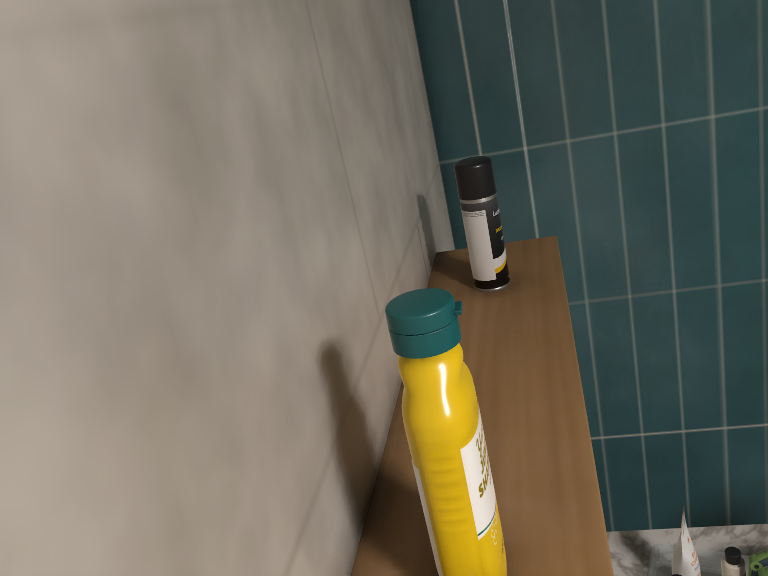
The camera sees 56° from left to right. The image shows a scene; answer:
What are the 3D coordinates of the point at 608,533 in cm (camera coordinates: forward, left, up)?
(126.3, -39.0, -42.7)

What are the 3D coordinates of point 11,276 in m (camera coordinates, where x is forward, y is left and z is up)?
(0.233, 0.119, 0.004)

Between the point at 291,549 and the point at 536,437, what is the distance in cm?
27.0

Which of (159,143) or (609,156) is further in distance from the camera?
(609,156)

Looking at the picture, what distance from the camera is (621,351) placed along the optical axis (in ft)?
4.48

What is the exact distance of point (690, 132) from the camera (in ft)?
3.91

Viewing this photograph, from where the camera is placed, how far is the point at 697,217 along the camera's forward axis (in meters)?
1.25

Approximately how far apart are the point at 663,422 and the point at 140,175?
4.302ft

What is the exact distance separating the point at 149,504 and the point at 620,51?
42.96 inches

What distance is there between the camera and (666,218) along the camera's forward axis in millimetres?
1254

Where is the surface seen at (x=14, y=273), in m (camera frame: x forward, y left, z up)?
(0.234, 0.119, 0.005)

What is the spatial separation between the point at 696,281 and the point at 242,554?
44.36 inches

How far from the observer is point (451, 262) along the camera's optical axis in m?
1.05

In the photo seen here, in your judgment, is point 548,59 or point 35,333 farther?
point 548,59

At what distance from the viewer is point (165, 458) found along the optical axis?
307 mm

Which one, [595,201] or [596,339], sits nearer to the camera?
[595,201]

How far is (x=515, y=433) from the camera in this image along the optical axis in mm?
632

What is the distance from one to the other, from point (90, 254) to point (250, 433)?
153mm

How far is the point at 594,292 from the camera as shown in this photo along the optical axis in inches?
52.30

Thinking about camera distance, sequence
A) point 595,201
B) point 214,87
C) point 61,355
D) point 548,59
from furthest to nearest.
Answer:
point 595,201 > point 548,59 > point 214,87 > point 61,355

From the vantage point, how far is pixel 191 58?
37.9cm

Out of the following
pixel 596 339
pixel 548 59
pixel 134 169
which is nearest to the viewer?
pixel 134 169

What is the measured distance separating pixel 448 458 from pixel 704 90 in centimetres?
97.9
